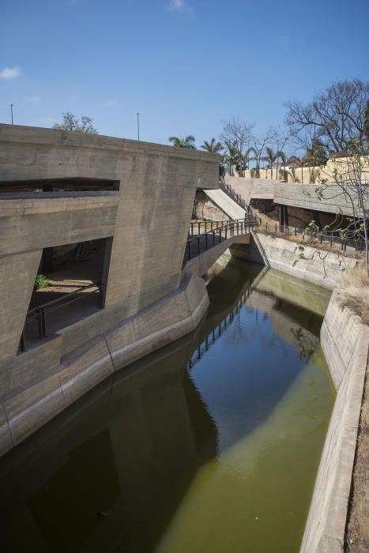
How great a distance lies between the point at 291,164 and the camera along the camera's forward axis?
2434 inches

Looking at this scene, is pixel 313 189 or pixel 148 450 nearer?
pixel 148 450

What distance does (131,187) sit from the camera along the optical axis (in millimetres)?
14258

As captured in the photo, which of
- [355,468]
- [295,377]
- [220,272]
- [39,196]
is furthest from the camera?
[220,272]

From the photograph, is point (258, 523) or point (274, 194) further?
point (274, 194)

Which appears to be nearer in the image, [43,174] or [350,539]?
[350,539]

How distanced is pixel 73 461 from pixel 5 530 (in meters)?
2.36

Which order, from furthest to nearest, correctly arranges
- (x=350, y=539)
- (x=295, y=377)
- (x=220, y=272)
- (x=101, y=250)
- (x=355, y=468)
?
(x=220, y=272)
(x=101, y=250)
(x=295, y=377)
(x=355, y=468)
(x=350, y=539)

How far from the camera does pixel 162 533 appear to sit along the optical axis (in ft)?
27.9

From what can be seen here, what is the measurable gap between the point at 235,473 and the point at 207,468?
2.13 feet

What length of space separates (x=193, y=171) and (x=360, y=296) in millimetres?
7798

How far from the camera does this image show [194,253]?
23.8 m

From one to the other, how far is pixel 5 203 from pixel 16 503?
6165 mm

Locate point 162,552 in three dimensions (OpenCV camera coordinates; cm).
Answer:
(-39, 491, 807)

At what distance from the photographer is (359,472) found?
23.7ft

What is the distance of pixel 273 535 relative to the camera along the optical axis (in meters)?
8.42

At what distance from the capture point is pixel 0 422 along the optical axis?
10.1m

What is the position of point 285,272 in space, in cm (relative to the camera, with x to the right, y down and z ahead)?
(682, -24, 3059)

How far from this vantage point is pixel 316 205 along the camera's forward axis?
29.2m

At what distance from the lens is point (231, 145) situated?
57344mm

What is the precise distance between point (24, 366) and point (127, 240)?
17.4 ft

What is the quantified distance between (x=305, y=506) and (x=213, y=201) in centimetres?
3161

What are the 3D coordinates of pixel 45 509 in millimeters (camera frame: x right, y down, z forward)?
(-2800, 4686, 9141)
